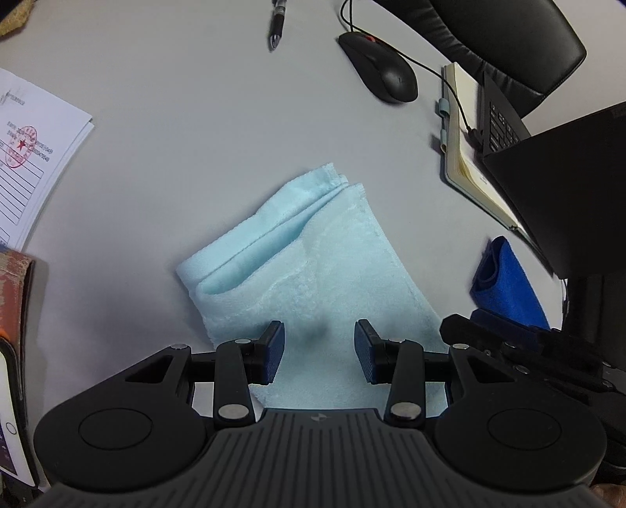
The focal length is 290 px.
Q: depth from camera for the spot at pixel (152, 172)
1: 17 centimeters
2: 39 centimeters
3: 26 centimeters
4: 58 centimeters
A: 1: 17 centimeters
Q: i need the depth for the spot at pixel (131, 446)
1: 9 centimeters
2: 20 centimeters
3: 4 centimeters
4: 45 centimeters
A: 3: 4 centimeters
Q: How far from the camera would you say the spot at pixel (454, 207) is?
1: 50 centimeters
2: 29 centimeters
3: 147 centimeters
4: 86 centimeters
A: 2: 29 centimeters
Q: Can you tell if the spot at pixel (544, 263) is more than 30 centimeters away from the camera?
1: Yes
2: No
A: 1: Yes
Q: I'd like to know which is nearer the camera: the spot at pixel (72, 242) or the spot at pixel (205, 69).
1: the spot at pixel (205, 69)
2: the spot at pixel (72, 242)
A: 2: the spot at pixel (72, 242)
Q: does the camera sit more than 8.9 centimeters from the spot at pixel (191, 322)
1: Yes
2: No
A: 1: Yes
